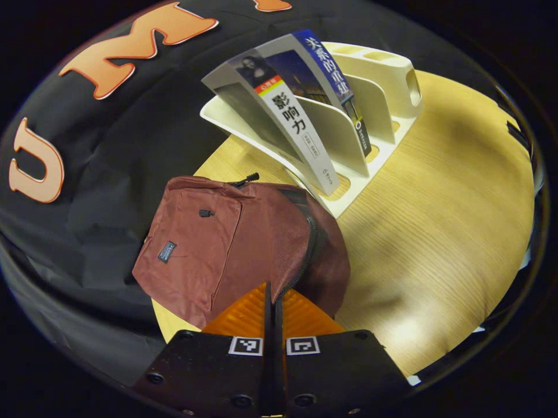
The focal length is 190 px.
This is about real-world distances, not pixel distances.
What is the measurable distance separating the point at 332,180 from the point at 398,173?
10.2 centimetres

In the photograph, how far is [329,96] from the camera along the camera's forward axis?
178 millimetres

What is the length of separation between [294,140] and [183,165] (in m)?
0.458

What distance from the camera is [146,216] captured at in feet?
1.718

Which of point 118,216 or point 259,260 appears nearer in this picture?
point 259,260

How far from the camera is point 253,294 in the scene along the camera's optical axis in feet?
0.384

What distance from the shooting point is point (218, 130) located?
50.2 cm

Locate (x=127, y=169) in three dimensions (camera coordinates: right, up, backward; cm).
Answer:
(-41.9, 13.0, -37.8)

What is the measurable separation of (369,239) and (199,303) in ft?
0.941

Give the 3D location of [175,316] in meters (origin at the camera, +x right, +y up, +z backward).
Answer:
(-0.235, -0.284, -0.313)

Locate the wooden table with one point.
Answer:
(436, 220)

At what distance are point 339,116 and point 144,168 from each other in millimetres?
515

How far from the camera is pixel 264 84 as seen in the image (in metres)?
0.126

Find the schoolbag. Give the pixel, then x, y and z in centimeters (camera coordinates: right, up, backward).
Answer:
(232,244), at (-7.2, -6.3, -27.6)

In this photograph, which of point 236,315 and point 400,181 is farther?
point 400,181

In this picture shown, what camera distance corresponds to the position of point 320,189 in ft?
0.885

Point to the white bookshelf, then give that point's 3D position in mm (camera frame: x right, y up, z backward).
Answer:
(378,116), at (146, 152, -210)

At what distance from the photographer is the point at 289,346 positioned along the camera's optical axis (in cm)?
5.8

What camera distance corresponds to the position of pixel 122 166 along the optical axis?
0.362 meters

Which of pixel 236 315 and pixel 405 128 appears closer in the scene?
pixel 236 315
